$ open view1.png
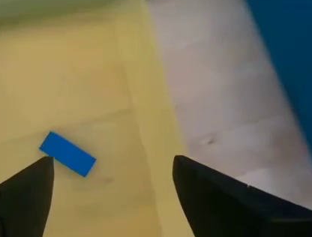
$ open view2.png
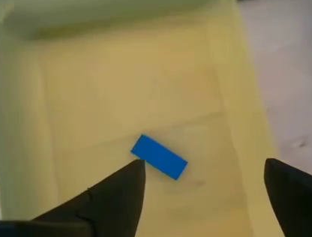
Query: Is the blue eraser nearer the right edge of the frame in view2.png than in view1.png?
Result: Yes
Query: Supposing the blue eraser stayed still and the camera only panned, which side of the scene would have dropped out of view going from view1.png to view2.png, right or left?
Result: Right
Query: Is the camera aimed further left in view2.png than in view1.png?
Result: Yes
